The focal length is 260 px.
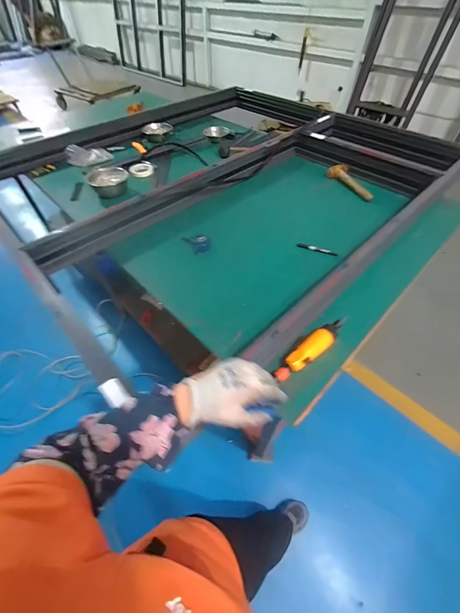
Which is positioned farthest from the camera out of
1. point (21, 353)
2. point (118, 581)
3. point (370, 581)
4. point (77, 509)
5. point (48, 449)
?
point (21, 353)

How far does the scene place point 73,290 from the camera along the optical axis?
1997 mm

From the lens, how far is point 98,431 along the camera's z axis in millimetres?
332

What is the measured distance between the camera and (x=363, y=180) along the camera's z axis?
47.15 inches

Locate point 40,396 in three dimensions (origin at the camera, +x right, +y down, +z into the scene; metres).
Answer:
(-1.148, 0.547, 1.608)

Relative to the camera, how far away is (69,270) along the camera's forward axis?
1.983 m

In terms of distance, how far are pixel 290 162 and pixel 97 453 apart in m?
1.455

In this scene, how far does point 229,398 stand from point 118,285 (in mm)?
1495

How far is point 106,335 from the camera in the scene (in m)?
1.765

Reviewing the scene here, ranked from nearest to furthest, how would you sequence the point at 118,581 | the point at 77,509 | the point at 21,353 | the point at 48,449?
the point at 118,581
the point at 77,509
the point at 48,449
the point at 21,353

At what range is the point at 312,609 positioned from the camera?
1015mm

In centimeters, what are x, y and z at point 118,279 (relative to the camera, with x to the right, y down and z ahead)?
(-68.8, -16.9, 163.2)

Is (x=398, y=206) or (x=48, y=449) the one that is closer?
(x=48, y=449)

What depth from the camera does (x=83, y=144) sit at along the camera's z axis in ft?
4.743

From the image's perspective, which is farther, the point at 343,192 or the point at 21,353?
the point at 21,353

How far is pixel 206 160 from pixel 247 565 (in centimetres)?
183.1

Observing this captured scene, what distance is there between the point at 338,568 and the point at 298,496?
0.270 m

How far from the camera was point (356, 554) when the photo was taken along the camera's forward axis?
1.054 meters

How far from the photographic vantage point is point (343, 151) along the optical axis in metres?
1.303

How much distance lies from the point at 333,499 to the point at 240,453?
0.502 metres

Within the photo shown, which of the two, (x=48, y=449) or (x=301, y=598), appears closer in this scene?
(x=48, y=449)

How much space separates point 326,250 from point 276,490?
119.3 cm

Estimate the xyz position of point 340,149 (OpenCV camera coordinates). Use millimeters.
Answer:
(548, -777, 1302)
